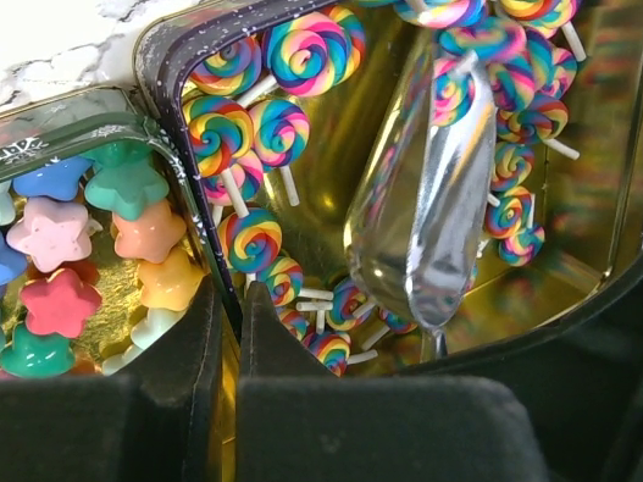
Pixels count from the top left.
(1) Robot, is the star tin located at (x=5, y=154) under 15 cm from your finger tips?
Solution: yes
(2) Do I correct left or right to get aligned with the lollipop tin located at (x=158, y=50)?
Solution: For the lollipop tin located at (x=158, y=50), it's left.
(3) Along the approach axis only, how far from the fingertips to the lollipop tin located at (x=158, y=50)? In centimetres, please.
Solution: Roughly 3.2 cm.
